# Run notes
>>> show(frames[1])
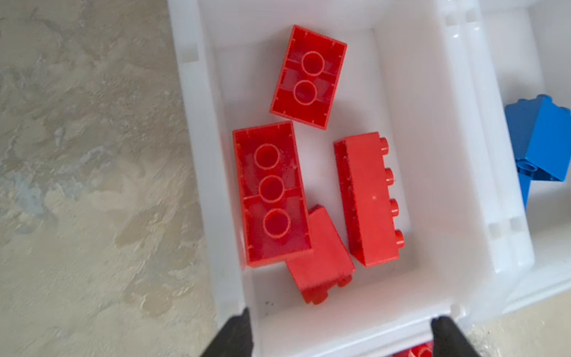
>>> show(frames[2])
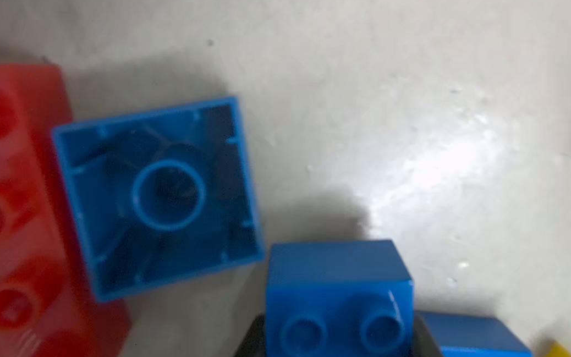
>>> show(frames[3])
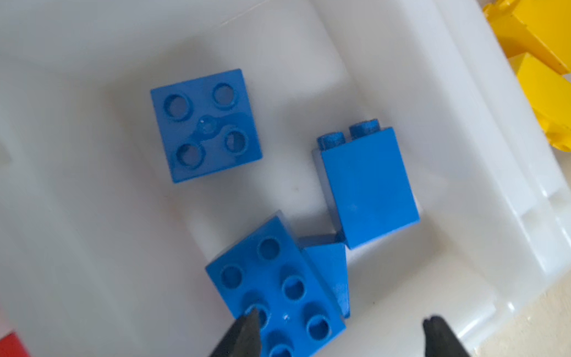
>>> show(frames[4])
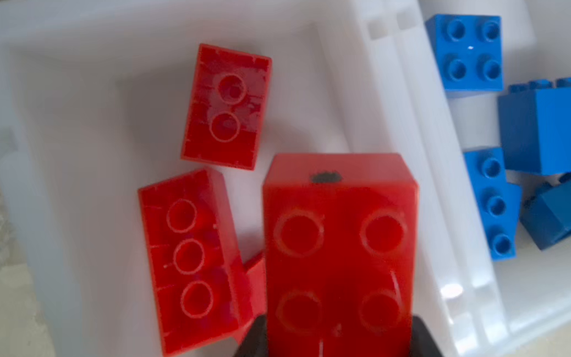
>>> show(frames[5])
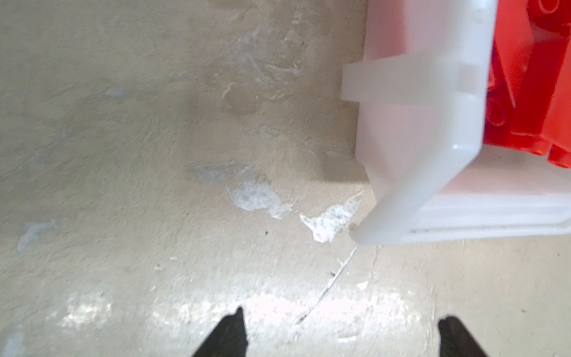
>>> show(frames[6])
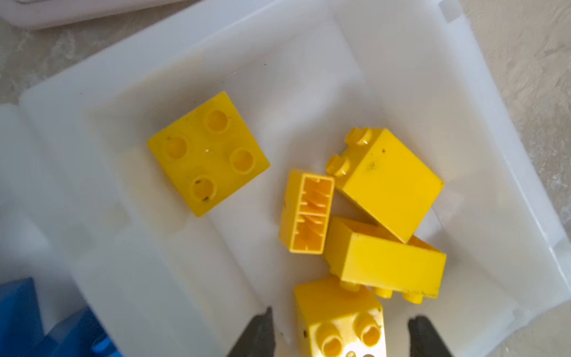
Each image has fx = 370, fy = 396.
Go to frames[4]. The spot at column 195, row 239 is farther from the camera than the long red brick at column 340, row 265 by 9 centimetres.
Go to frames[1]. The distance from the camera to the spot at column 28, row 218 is 22 centimetres.
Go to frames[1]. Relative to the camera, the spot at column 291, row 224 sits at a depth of 19 centimetres.
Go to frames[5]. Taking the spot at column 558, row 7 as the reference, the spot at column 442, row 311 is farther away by 4 centimetres.
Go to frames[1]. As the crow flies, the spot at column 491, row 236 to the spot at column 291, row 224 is 9 centimetres.
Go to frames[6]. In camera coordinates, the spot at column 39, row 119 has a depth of 10 centimetres.
